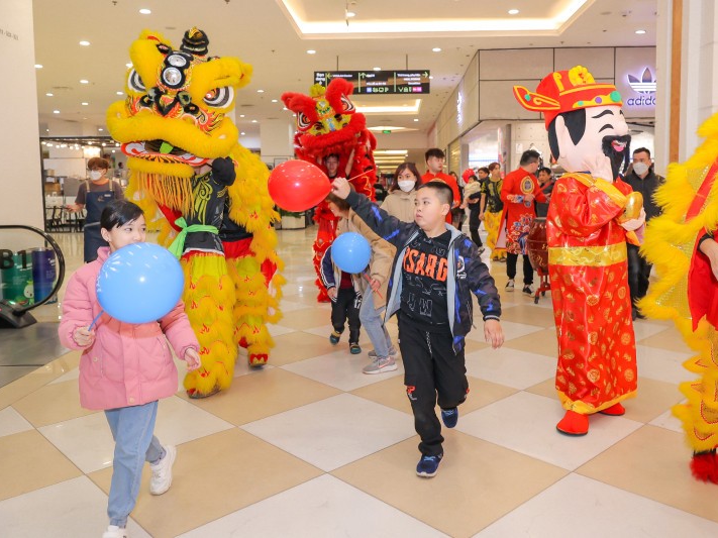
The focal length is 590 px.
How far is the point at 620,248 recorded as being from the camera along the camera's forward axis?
9.43ft

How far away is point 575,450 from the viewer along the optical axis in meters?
2.67

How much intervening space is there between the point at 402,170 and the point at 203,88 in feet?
4.46

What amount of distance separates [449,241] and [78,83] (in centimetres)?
1529

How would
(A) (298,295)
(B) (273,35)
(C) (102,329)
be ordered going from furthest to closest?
(B) (273,35) → (A) (298,295) → (C) (102,329)

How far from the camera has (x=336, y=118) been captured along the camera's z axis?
5236 mm

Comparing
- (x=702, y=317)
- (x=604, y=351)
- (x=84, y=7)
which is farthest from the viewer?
(x=84, y=7)

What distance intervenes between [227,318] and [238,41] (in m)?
8.86

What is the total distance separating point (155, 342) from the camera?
195 centimetres

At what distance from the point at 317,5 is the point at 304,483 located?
9.30 meters

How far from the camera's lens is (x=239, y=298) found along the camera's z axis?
12.8 feet

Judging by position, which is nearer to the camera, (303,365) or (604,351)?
(604,351)

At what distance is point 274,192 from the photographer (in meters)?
3.07

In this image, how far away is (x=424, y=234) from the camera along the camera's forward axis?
99.3 inches

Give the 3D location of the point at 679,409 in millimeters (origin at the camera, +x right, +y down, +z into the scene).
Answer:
(1324, 581, 2469)

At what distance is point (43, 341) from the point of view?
4.69m

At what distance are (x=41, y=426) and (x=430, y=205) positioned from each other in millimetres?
2251

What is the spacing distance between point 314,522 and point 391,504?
0.31m

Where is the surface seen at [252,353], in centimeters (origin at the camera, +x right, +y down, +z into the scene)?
(-70, 56, 391)

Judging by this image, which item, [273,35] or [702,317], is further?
[273,35]

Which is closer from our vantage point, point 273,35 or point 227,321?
point 227,321

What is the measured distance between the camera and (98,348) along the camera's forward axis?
1.91 metres

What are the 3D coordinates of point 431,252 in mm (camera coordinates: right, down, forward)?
(301, -67, 2459)
